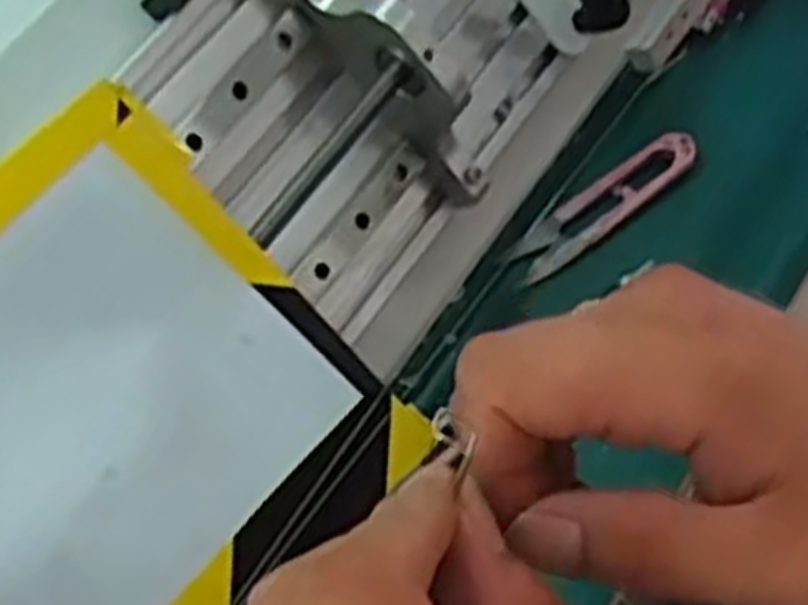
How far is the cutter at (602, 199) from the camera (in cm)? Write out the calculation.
Edge pixels: (510, 262), (691, 136)
Physical size across the view ≈ 9.5 cm
Apparent size = sqrt((691 - 510)^2 + (262 - 136)^2) = 221 px
Focal length ≈ 1160 px
Depth = focal length * physical size / apparent size = 1160 * 9.5 / 221 = 49.9 cm
